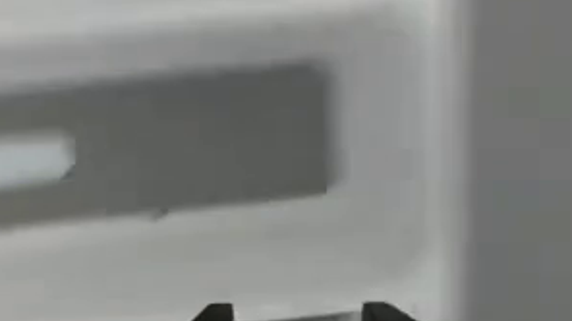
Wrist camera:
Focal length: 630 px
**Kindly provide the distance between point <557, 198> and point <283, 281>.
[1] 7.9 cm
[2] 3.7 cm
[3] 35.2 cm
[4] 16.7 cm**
[1]

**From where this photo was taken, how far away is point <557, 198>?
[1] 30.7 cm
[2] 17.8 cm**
[2]

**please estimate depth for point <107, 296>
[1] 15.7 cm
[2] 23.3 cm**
[1]

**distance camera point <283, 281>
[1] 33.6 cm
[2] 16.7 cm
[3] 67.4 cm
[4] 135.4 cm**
[2]

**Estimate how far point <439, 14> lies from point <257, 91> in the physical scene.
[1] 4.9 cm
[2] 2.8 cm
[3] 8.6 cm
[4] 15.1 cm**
[1]

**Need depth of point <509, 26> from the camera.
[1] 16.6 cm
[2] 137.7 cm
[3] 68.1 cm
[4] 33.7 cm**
[1]

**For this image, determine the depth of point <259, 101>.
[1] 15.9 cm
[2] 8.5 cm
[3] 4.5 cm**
[1]

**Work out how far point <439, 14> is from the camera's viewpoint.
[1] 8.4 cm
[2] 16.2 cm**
[2]

